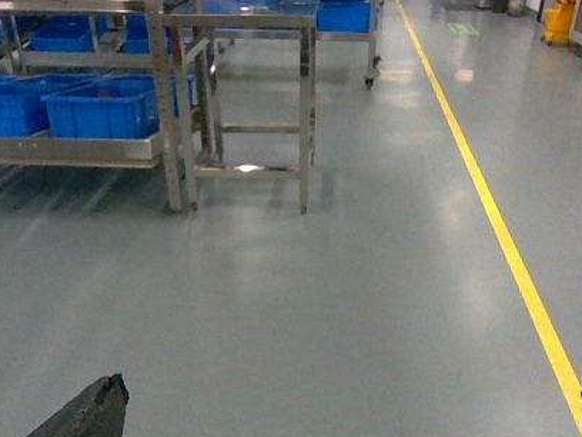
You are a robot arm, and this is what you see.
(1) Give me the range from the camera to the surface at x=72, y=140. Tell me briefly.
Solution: I'd say 2.14 m.
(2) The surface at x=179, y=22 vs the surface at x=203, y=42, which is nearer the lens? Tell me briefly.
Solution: Should be the surface at x=179, y=22.
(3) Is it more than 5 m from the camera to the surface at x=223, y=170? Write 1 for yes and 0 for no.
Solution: 0
